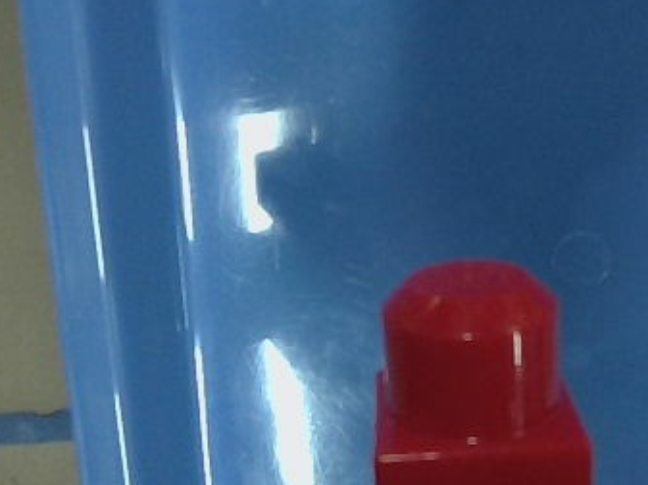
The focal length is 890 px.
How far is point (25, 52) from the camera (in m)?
0.20
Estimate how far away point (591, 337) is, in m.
0.25
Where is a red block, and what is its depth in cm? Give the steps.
Pixel: (483, 460)
Endpoints: (377, 474), (591, 474)
Size in the image = 591 - 377 = 214 px
True size ~ 3.2 cm
Distance from the camera = focal length * true size / size in the image = 890 * 3.2 / 214 = 13.3 cm
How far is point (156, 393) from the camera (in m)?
0.23
